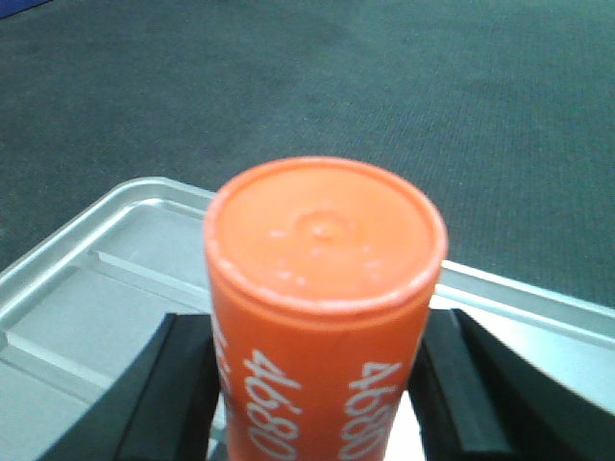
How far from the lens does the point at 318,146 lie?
264mm

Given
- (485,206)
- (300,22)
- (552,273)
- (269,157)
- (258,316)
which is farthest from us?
(300,22)

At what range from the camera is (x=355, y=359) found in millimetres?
76

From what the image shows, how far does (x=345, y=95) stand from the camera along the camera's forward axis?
0.313 metres

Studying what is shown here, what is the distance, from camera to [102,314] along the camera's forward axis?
6.60 inches

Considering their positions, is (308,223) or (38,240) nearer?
(308,223)

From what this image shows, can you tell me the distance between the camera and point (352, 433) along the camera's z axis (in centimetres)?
9.2

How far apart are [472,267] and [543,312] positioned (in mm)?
32

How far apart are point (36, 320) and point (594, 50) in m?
0.431

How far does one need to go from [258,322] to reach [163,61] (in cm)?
31.0

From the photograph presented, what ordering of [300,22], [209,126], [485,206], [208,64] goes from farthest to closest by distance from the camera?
[300,22] → [208,64] → [209,126] → [485,206]

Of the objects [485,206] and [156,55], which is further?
[156,55]

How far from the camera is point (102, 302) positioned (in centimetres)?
17.2

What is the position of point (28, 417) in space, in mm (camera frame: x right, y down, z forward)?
(-81, 59, 139)

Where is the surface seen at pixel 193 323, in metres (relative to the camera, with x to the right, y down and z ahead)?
(-0.025, 0.024, 0.104)

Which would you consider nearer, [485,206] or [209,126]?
[485,206]

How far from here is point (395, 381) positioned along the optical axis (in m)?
0.089

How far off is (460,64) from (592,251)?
200mm

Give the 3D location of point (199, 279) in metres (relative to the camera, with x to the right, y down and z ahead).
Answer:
(-0.042, 0.025, 0.182)

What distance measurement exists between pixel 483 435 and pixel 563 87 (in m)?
0.320

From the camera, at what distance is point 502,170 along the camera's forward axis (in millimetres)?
252

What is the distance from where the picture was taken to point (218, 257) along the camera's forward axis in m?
0.080

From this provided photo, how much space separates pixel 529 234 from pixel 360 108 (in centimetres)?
13.4
